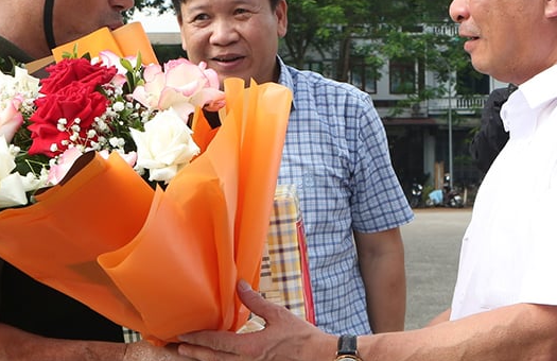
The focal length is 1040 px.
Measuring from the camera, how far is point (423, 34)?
3218cm

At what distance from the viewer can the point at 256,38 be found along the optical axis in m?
3.29

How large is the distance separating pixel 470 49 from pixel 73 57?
2.93 feet

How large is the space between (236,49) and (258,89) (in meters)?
1.37

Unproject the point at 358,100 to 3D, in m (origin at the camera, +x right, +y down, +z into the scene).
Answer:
(0.26, -0.26, 3.35)

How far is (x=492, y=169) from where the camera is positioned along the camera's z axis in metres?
2.26

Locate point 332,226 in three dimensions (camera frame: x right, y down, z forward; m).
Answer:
(0.16, 0.14, 3.14)

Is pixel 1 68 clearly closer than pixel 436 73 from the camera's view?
Yes

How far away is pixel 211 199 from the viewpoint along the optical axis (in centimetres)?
172

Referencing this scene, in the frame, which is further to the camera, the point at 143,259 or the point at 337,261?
the point at 337,261

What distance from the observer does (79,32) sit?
2.38 metres

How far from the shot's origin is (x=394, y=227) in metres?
3.33

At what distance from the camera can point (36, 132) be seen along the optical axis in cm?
172

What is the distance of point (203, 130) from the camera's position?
192cm

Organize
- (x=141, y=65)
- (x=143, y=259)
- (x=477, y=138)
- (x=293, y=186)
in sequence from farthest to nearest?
1. (x=477, y=138)
2. (x=293, y=186)
3. (x=141, y=65)
4. (x=143, y=259)

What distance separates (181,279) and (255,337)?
11.3 inches

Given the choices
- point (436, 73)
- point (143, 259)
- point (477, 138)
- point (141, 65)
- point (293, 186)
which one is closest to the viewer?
point (143, 259)

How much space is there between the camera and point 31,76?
187 cm

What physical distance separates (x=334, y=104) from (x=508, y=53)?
46.1 inches

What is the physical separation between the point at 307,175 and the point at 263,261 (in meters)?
0.93

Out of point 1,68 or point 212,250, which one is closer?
point 212,250

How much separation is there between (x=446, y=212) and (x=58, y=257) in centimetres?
2664

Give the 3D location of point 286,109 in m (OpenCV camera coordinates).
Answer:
(0.02, -0.13, 1.93)
